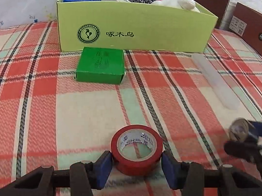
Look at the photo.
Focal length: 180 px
From the small dark-green box seen at (99, 65), how far is the light-green open box seen at (135, 29) (cm)?
9.6 centimeters
How much is the width of the small dark-green box seen at (99, 65) (cm)?
6.4 centimeters
Kindly provide the distance between the red tape roll seen at (137, 153) and the translucent stick seen at (215, 80). Answer in cm.
20.9 centimeters
